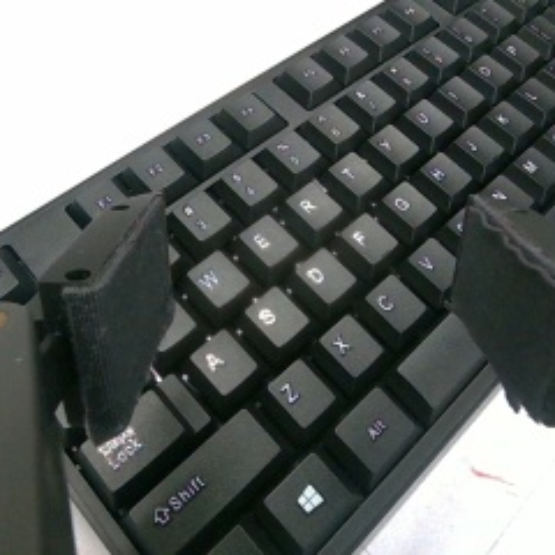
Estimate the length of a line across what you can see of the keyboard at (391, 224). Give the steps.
Real span ≈ 13.0 cm
Endpoints: (290, 59), (493, 390)
Apparent span = sqrt((493 - 290)^2 + (390 - 59)^2) = 388 px
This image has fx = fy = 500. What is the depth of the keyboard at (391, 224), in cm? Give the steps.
Depth = focal length * real span / apparent span = 500 * 13.0 / 388 = 16.8 cm
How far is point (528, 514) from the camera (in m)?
0.136
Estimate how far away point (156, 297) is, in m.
0.101
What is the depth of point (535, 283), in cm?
8.2
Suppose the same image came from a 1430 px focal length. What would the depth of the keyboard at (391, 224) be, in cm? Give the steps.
Depth = focal length * real span / apparent span = 1430 * 13.0 / 388 = 47.9 cm
